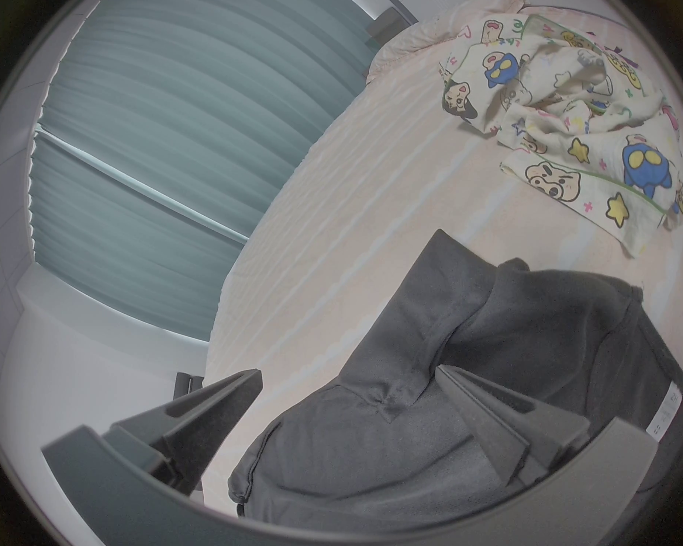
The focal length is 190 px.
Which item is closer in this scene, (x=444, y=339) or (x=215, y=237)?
(x=444, y=339)

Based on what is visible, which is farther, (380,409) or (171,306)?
(171,306)

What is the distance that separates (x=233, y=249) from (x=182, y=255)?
1.488ft

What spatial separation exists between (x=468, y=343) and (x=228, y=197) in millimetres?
1495

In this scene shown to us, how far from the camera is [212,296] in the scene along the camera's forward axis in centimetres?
164.6

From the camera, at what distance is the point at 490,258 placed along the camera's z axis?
4.92 inches

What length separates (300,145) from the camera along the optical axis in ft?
3.62

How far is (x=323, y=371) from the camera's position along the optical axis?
211 mm

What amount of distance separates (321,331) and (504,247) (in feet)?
0.72

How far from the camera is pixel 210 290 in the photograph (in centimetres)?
159.8

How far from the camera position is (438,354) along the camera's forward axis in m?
0.11

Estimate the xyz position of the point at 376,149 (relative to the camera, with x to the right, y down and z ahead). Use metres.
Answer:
(0.069, -0.244, 0.335)

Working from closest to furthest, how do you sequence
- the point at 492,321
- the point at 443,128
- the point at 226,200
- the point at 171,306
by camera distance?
1. the point at 492,321
2. the point at 443,128
3. the point at 226,200
4. the point at 171,306

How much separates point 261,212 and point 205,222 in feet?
1.42

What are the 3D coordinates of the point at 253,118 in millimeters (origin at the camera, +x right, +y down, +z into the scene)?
(-538, -946, 914)

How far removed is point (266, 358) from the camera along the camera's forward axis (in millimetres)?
329

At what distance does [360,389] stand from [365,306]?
0.09 metres

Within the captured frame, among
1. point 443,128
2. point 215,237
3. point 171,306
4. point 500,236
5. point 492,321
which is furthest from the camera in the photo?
point 171,306

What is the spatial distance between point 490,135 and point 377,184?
17.2 cm

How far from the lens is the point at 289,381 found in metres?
0.25

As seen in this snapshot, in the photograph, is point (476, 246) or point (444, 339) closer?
point (444, 339)

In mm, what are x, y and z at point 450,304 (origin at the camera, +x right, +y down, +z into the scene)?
(70, 20, 112)

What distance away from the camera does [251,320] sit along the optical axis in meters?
0.46
